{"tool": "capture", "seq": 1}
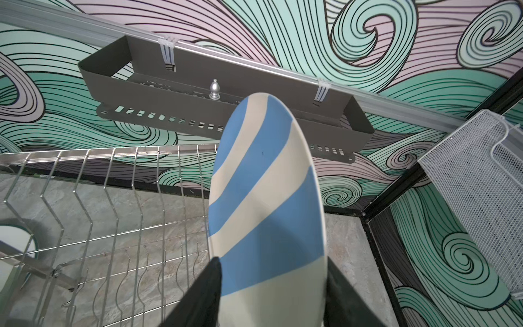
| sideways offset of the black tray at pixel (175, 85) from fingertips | 16.6 centimeters to the left. |
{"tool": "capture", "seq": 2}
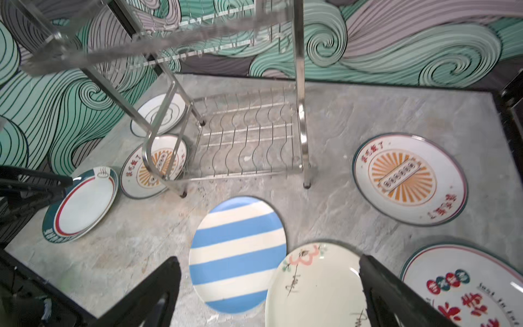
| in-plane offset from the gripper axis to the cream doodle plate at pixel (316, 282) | 8.6 centimeters to the right / 23.7 centimeters down. |
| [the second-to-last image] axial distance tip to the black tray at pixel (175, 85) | 29.6 centimeters. |
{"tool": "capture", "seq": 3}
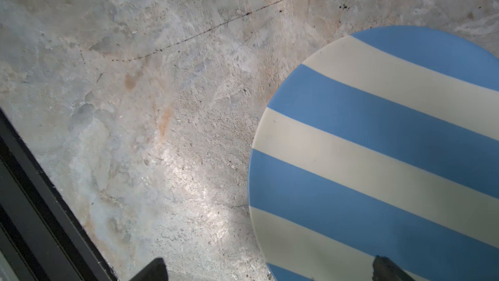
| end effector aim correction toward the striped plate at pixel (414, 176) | 10.4 centimeters to the right / 0.5 centimeters up. |
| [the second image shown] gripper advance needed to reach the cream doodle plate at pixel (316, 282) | 13.7 centimeters. |
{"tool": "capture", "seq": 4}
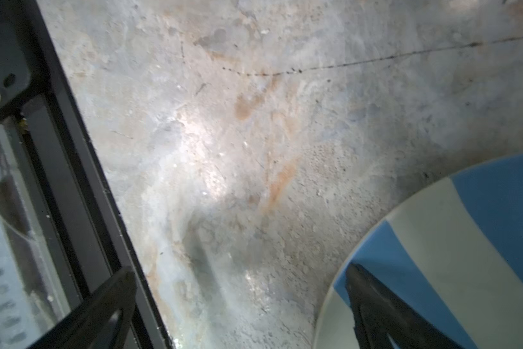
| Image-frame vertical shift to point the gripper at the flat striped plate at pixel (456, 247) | Up. |
